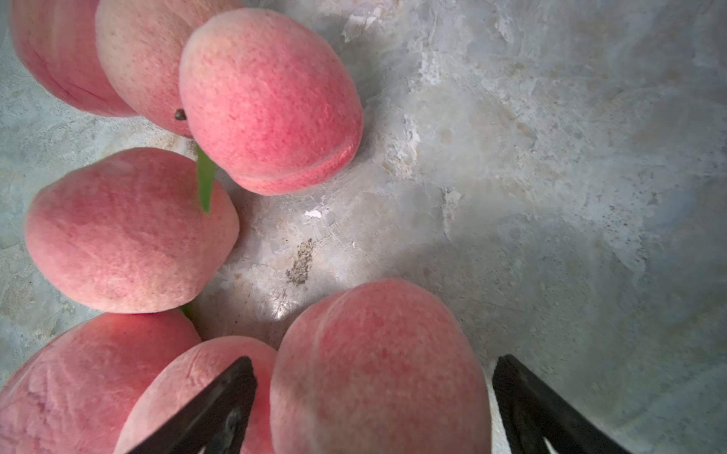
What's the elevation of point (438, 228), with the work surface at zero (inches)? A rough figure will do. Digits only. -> 0
